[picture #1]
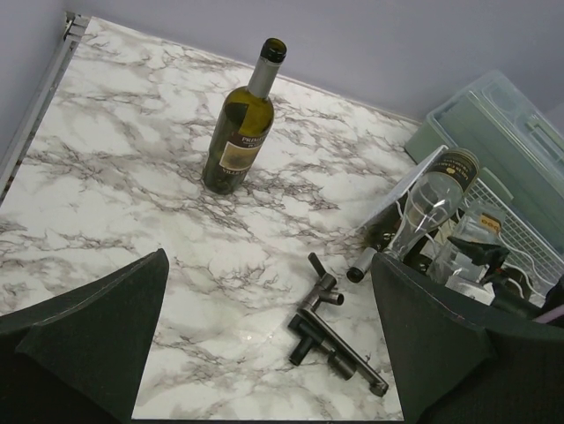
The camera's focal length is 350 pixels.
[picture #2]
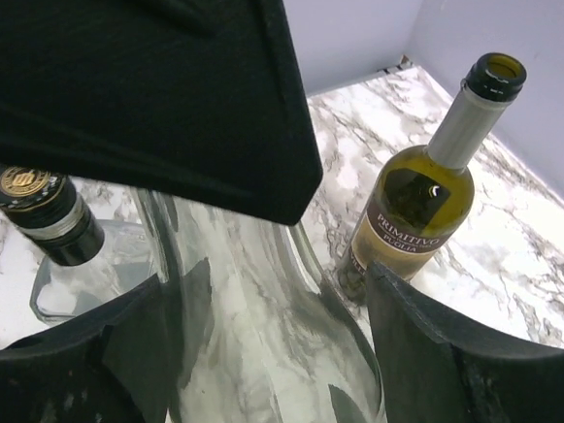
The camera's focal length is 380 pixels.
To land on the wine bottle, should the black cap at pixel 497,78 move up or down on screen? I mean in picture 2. down
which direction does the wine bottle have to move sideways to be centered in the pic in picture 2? left
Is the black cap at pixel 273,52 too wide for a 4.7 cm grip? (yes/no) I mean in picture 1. no
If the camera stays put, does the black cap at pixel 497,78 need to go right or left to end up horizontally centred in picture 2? left
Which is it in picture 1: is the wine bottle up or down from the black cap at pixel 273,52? down
